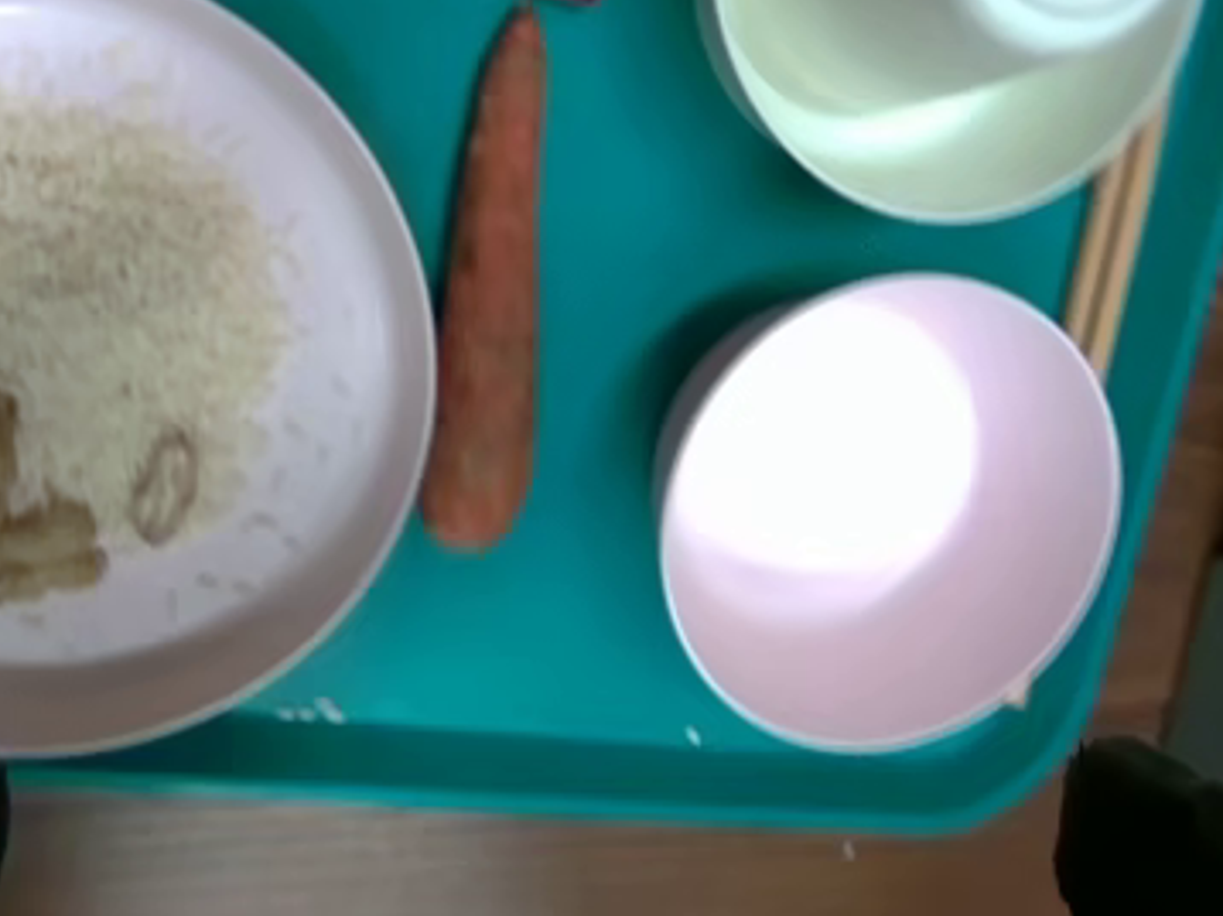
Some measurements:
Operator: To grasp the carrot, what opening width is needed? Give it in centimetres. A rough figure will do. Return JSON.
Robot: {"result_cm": 2}
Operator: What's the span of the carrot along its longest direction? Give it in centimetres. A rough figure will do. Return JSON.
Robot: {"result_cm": 13}
